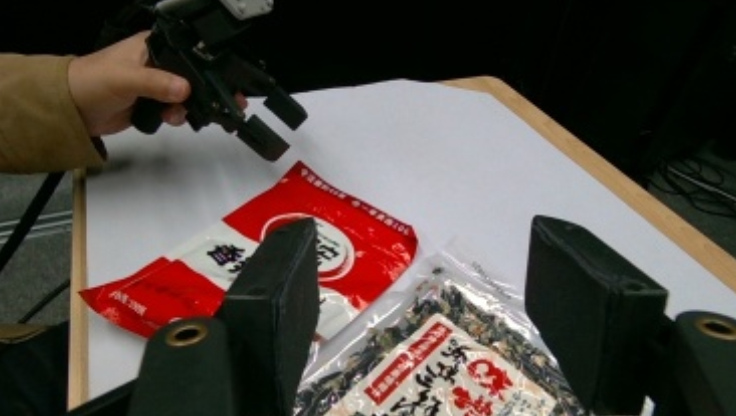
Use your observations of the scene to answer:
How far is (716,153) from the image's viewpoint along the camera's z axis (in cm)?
188.4

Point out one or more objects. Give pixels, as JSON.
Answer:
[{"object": "clear packet", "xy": [435, 390]}]

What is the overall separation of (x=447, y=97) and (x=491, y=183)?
189 mm

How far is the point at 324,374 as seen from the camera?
278mm

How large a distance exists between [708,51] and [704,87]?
0.178 m

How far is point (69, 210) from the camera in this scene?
129.6 centimetres

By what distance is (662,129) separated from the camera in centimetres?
144.8

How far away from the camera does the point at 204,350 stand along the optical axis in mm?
62

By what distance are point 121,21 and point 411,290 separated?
0.328 m

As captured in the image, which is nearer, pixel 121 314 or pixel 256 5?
pixel 121 314

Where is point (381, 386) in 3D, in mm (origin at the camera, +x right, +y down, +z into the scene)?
(9, 113, 272)

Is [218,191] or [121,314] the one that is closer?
[121,314]

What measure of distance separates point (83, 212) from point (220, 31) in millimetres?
207

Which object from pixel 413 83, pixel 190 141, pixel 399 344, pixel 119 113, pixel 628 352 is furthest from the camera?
pixel 413 83

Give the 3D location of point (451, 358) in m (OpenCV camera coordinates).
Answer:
(0.057, 0.102, 0.292)

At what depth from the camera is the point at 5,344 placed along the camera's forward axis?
0.394 m

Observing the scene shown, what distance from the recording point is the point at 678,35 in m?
1.282

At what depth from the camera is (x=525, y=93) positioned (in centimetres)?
158.2
